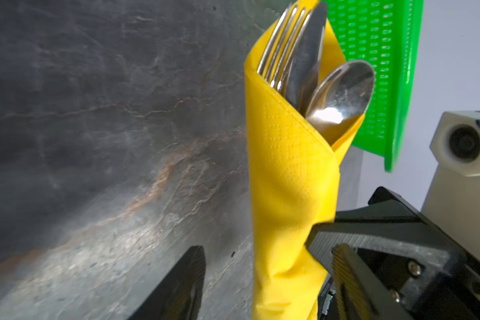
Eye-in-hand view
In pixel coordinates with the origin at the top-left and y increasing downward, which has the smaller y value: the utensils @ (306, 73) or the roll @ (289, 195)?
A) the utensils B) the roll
A
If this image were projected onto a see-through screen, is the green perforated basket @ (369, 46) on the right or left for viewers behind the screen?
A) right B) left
B
